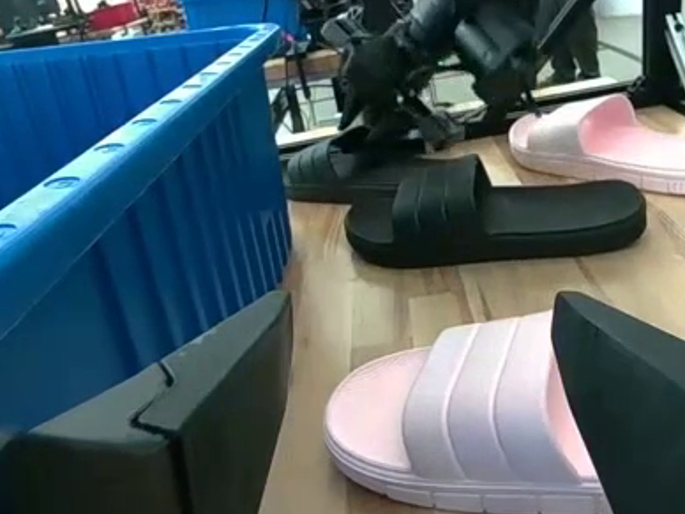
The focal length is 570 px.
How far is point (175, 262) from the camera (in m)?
0.268
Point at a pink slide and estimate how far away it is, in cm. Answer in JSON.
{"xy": [588, 143], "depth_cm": 54.5}
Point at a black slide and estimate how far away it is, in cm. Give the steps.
Location: (456, 219)
Endpoints: (346, 219), (642, 196)
Span in the image = √((642 − 346)² + (219 − 196)²) = 297 px
Physical span ≈ 25.3 cm
Depth = focal length × physical span ÷ span in the image = 570 × 25.3 ÷ 297 = 48.6 cm
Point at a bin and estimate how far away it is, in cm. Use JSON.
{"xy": [52, 223], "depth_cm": 15.1}
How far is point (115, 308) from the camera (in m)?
0.210
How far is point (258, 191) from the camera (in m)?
0.436
